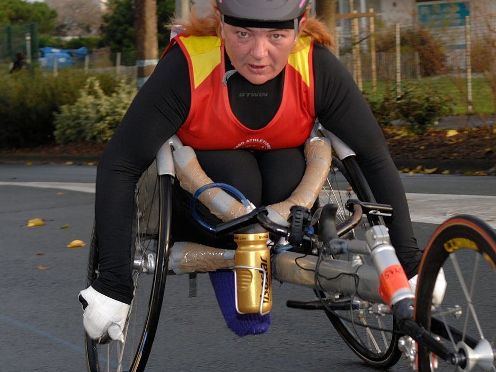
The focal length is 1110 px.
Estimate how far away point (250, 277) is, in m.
3.965
